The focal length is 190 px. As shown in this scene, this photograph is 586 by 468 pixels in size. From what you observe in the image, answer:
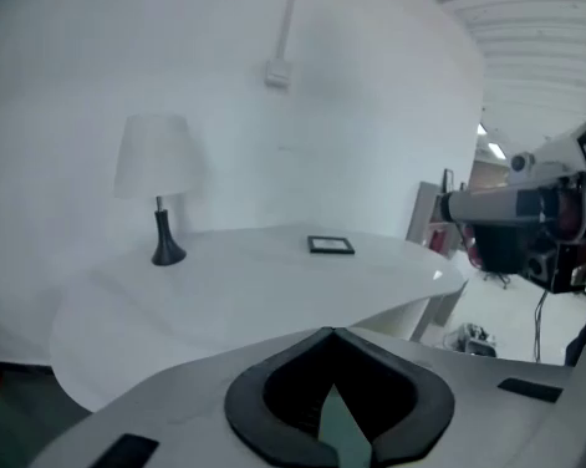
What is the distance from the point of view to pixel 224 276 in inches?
18.07

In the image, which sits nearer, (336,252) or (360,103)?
(336,252)

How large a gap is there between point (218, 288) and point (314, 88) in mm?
758

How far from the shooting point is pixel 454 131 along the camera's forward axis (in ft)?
3.35

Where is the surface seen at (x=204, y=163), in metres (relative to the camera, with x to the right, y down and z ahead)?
(-0.305, -0.236, 0.612)

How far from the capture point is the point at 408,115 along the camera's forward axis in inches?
32.56

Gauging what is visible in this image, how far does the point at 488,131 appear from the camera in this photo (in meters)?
2.15

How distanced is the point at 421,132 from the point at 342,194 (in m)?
0.69

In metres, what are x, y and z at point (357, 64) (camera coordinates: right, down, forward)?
(0.250, -0.755, 0.630)

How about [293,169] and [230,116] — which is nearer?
[230,116]

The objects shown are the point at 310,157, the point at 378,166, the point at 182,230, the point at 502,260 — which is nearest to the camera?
the point at 502,260

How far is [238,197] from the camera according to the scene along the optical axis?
0.70 meters

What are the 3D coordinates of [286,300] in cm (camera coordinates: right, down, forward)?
(-1.6, 14.3, 39.7)

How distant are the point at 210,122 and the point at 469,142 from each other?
6.601 feet

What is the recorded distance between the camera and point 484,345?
97.3 centimetres

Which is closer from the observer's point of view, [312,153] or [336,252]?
[336,252]

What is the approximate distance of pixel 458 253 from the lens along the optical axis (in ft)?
4.63

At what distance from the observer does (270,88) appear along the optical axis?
23.01 inches

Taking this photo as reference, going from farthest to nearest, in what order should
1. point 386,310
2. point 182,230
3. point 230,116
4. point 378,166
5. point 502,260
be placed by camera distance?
point 378,166 > point 182,230 > point 230,116 > point 386,310 > point 502,260

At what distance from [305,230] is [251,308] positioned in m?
0.46

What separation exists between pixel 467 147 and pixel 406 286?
5.629ft

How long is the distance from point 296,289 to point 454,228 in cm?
168.9

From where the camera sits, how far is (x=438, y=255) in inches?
25.03
